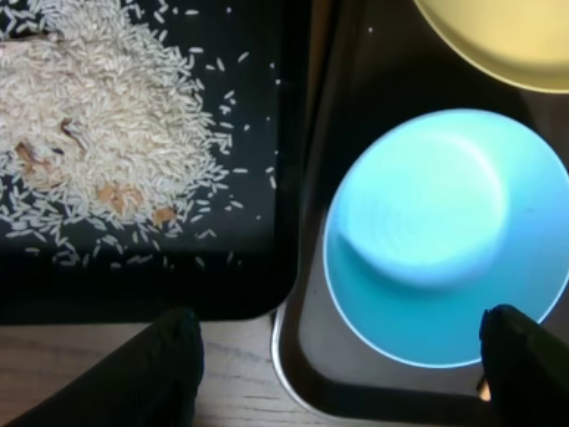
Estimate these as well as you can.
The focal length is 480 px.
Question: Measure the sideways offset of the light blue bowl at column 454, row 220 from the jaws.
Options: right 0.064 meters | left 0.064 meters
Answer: right 0.064 meters

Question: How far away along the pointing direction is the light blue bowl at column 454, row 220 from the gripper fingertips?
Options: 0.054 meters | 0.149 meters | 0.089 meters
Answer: 0.149 meters

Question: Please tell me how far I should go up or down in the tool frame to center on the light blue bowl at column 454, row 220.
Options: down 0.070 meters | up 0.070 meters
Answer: down 0.070 meters

